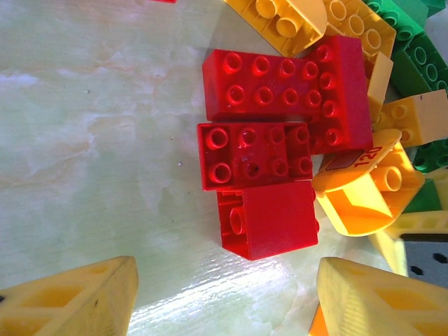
(1) Is the robot's tool lined up with the hollow orange block near <365, 188>, allowing 4cm of error? (yes/no)
Solution: no
(2) If the gripper were to line up with the green block near <427, 201>, would it shift left or right?
Solution: right
(3) Robot, how far forward along the approach axis is the hollow orange block near <365, 188> from your fingertips?
Solution: about 4.9cm
(4) lateral offset of the yellow brick near <418, 115> from the gripper fingers?
Solution: right 12.0cm
(5) How much further along its pointing direction must the tool tip go to reach the level of the yellow brick near <418, 115>?
Solution: about 10.0cm
(6) what depth is the green block near <427, 201> at
Solution: about 16.5cm
